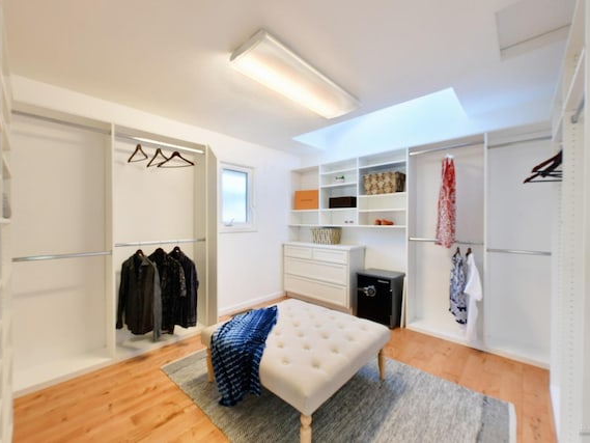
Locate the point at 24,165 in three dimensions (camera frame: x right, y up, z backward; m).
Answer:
(-2.15, 0.44, -1.93)

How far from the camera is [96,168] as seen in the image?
2.27 m

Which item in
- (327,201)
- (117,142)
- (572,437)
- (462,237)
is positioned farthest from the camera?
(327,201)

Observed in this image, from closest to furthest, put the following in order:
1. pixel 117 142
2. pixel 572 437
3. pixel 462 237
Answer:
1. pixel 572 437
2. pixel 117 142
3. pixel 462 237

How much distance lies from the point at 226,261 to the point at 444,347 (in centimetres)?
260

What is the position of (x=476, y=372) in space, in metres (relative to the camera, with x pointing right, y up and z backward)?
(1.48, -1.24, -2.17)

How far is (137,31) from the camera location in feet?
4.89

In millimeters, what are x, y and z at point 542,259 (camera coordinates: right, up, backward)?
(2283, -355, -2473)

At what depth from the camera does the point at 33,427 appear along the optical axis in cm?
148

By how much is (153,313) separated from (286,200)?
8.29ft

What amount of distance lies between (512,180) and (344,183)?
1779 millimetres

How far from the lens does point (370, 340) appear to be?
1.78 m

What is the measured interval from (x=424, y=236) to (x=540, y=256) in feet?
3.23

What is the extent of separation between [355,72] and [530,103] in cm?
183

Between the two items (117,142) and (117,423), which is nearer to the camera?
(117,423)

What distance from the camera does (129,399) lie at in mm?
1741

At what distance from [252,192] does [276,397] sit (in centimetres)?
254

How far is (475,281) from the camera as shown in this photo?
2483mm

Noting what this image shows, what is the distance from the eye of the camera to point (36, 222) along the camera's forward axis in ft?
6.49

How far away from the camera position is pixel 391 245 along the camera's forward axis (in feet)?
11.1

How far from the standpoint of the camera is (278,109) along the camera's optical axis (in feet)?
8.59

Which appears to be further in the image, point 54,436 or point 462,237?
point 462,237

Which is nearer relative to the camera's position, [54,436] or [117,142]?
[54,436]
